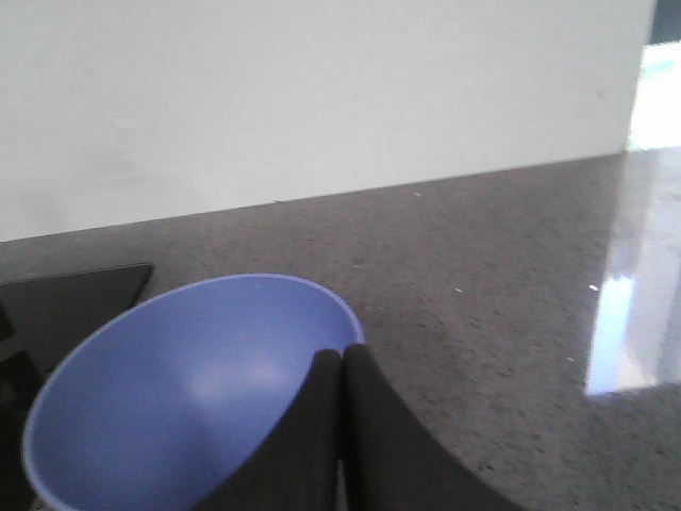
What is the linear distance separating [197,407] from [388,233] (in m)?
0.232

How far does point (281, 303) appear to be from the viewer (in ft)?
0.982

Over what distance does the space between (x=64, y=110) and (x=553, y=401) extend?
0.502 m

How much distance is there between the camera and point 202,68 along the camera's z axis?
0.505 metres

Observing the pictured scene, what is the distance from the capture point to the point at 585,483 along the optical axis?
244 millimetres

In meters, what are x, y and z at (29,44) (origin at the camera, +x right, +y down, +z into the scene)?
(-0.292, -0.186, 0.487)

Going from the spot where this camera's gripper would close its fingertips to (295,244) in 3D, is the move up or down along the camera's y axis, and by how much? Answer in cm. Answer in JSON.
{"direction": "up", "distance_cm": 3.2}

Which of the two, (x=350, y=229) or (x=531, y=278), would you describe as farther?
(x=350, y=229)

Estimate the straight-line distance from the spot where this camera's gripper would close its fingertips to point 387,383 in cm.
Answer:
2.4

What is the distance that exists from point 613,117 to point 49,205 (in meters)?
0.604

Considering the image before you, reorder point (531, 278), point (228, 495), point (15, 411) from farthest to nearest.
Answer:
point (531, 278), point (15, 411), point (228, 495)

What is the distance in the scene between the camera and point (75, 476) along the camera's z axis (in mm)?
221

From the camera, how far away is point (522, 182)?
20.25 inches

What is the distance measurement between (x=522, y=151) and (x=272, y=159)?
26.8 cm

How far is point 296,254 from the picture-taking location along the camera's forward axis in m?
0.458

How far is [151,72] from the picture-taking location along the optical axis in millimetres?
504

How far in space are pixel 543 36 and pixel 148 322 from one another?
44.1 centimetres

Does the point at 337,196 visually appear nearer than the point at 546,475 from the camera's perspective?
No

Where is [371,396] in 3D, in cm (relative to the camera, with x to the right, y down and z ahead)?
(0.5, 2.6, 9.0)

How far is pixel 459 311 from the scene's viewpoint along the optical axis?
36.1 cm

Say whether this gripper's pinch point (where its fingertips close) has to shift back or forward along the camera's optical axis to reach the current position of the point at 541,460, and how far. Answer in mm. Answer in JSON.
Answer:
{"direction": "forward", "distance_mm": 140}

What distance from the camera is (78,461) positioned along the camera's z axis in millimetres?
230

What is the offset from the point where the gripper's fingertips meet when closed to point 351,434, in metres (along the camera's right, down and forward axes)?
(0.000, 0.000, -0.030)

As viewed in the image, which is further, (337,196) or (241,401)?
(337,196)

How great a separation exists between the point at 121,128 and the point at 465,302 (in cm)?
38.3

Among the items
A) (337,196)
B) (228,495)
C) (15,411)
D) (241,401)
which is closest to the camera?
(228,495)

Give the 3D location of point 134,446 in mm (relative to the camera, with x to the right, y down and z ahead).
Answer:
(-105, 101, 262)
